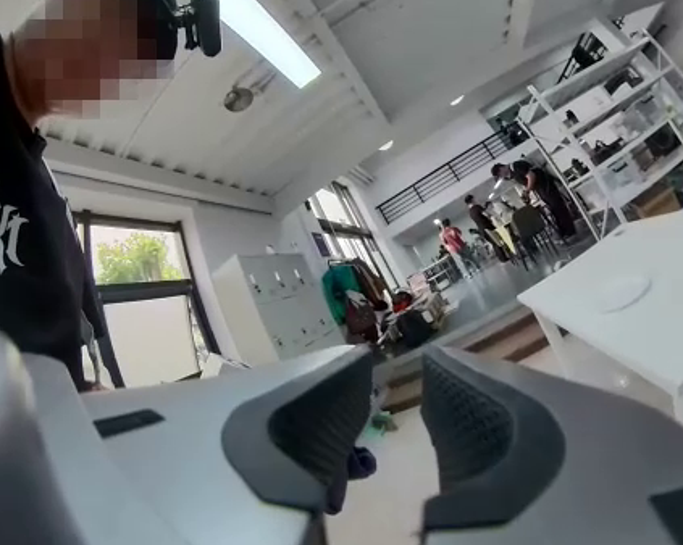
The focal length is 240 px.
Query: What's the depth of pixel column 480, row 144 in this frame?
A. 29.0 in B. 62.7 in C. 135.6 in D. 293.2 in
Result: C
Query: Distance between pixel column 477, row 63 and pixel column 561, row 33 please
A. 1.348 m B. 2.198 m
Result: A
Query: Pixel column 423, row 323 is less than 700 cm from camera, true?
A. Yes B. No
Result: A
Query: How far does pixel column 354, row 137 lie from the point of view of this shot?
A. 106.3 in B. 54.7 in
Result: A
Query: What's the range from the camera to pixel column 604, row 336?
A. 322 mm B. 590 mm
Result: A
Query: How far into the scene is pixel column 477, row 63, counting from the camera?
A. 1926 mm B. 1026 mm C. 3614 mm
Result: A
